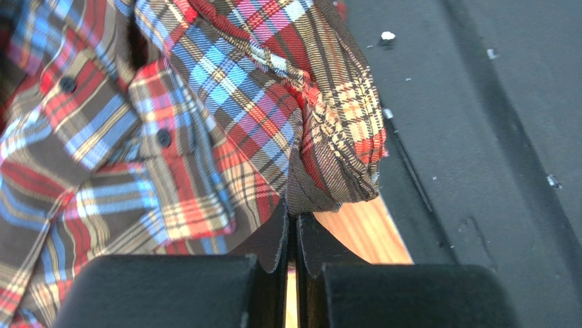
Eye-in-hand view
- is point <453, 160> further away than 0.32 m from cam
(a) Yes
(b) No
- b
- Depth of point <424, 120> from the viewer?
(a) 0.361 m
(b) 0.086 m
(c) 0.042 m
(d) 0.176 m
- d
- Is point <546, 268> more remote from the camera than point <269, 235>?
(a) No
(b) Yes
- b
